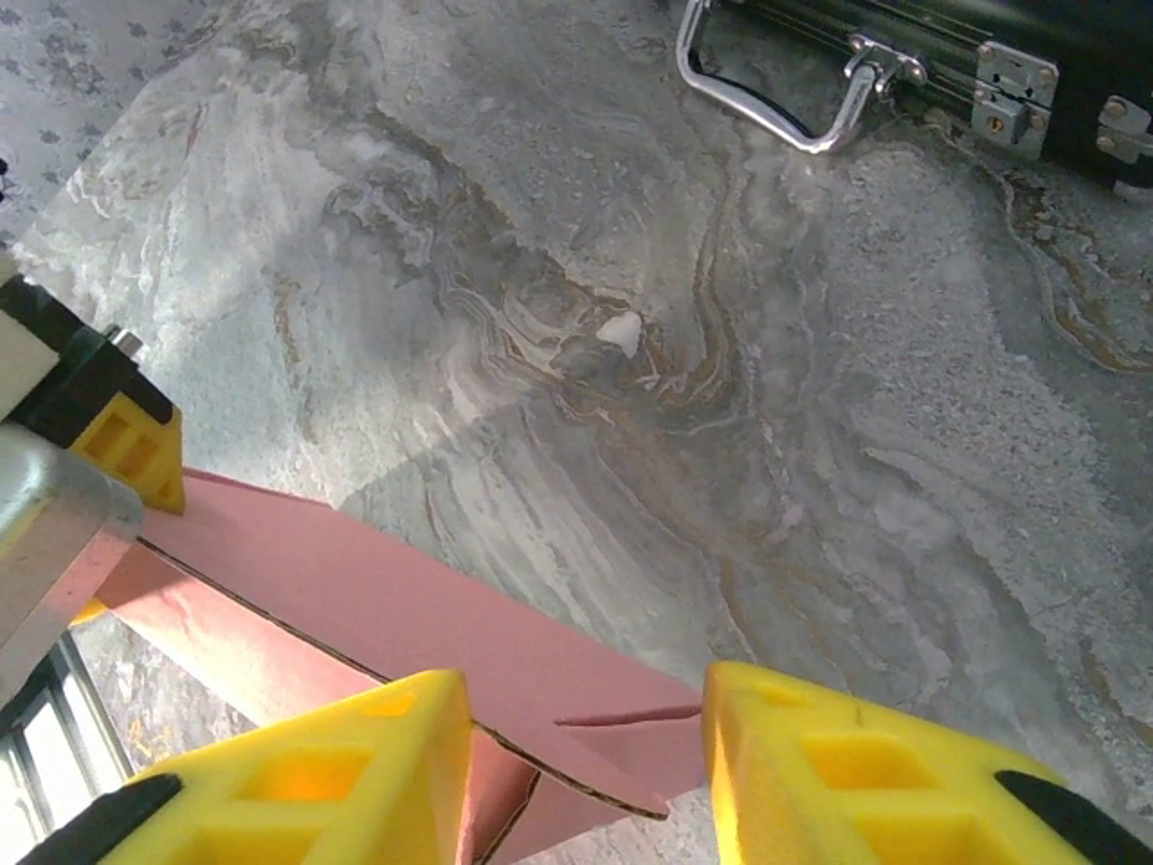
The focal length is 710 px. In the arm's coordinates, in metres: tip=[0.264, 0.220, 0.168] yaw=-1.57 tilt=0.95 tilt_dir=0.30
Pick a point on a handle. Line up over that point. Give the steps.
Handle: at (761, 116)
Going straight down, the gripper lands at: (773, 734)
Error right in the image ≈ 0.030 m
Error up in the image ≈ 0.239 m
Image right, in the arm's axes = (cos(yaw), sin(yaw)) = (cos(-1.57), sin(-1.57)) = (0.001, -1.000)
Image up, in the arm's axes = (-sin(yaw), cos(yaw)) = (1.000, 0.001)
Move = error right * image right + error up * image up = 0.030 * (0.001, -1.000) + 0.239 * (1.000, 0.001) = (0.239, -0.030) m
Target = tip + move = (0.264, 0.220) + (0.239, -0.030) = (0.503, 0.190) m
Length of the move = sqrt(0.239^2 + (-0.030)^2) = 0.241 m
Lined up before moving (within 0.02 m)? 0.241 >= 0.02, so no
